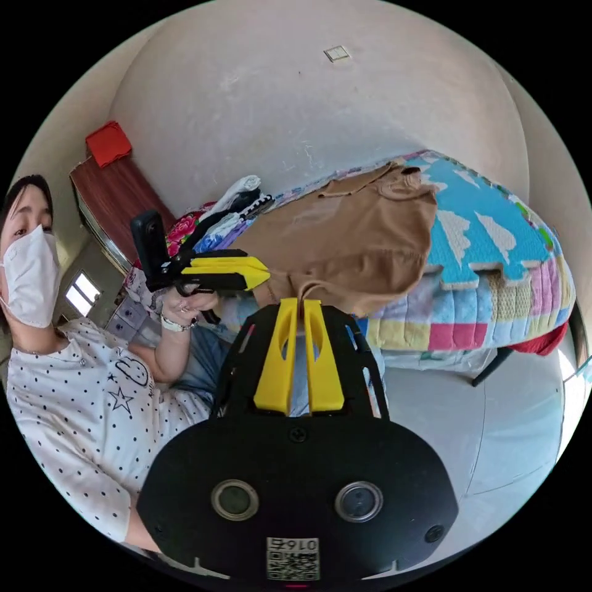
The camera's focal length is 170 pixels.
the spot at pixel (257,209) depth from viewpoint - 1.19 m.
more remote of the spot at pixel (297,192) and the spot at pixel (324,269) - The spot at pixel (297,192).
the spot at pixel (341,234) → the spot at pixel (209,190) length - 1.81 m.
